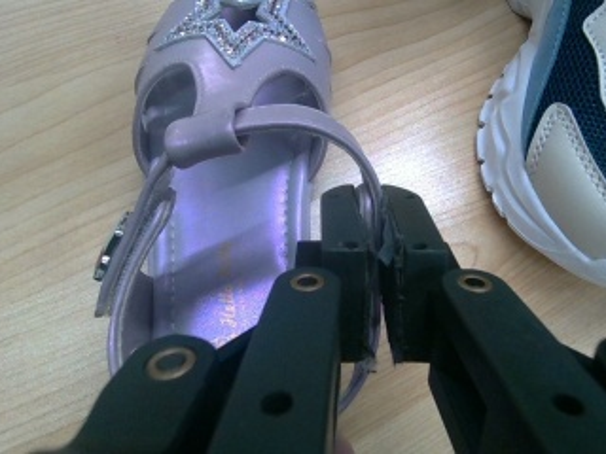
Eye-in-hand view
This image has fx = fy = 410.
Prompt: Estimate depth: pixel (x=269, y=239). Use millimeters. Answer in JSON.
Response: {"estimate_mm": 136}

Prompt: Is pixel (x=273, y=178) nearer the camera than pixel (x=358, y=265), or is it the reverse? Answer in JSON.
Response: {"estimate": "pixel (x=358, y=265)"}

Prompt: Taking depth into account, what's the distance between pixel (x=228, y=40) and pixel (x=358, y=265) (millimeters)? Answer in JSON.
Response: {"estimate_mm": 80}

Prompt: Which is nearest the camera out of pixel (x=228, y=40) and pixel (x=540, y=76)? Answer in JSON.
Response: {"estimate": "pixel (x=228, y=40)"}

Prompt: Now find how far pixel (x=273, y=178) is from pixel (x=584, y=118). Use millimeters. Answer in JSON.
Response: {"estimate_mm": 108}

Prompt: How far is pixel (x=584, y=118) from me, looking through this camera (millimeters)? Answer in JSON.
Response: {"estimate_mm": 129}

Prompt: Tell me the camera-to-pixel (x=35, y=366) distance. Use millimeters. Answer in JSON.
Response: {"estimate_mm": 135}

